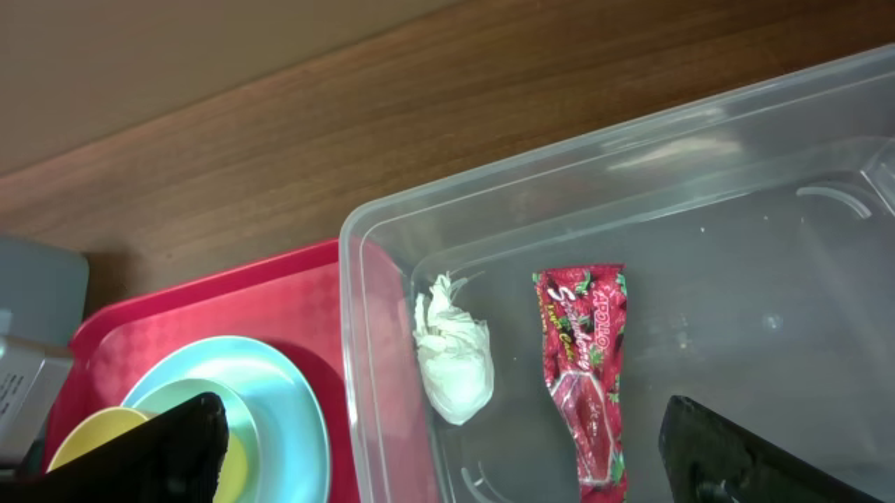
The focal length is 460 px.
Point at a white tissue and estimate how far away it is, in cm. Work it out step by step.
Pixel: (449, 334)
Edge pixels: (441, 275), (466, 420)
Span in the image = √((466 - 441)² + (420 - 275)²) = 147 px
Actual span ≈ 9.0 cm
Distance from the camera = focal length × actual span / span in the image = 460 × 9.0 / 147 = 28.2 cm
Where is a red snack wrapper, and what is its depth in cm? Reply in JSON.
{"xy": [582, 292], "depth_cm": 27.9}
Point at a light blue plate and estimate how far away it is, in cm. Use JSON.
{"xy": [234, 361], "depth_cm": 33.5}
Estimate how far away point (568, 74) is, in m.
0.367
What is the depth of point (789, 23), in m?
0.335
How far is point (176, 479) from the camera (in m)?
0.080
